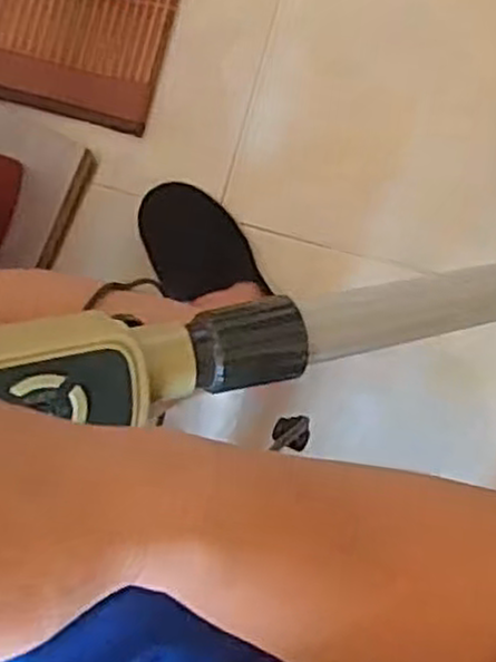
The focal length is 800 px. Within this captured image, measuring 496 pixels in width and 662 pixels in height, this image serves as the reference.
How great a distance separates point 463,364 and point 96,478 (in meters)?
0.63

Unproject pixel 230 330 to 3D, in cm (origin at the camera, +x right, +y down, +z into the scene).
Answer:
(-0.8, -0.1, 41.5)

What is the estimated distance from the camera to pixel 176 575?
22.9 cm

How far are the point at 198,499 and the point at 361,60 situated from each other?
68.8 centimetres

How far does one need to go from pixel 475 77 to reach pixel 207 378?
1.818 feet

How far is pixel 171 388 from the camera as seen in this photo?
0.40 metres

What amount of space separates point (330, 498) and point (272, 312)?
185 millimetres

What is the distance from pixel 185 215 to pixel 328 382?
0.23 m

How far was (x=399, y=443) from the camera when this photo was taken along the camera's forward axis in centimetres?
82.3

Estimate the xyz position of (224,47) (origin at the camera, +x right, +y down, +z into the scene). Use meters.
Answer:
(-0.025, -0.306, 0.841)

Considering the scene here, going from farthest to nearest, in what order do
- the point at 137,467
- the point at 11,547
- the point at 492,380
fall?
the point at 492,380, the point at 137,467, the point at 11,547

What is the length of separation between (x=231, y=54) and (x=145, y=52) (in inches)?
3.79

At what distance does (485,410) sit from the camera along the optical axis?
0.78m

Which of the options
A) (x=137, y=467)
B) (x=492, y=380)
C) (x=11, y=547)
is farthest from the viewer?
(x=492, y=380)

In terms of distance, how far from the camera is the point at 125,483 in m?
0.21

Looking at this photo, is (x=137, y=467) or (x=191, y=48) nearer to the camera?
(x=137, y=467)

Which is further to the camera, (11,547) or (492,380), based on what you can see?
(492,380)

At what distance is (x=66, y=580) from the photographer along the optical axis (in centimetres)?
20.1

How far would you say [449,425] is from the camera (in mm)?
799

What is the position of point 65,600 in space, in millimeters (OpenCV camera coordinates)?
(-41, 61, 201)

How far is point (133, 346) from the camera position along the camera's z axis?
1.245ft

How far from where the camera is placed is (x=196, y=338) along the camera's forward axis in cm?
41.3
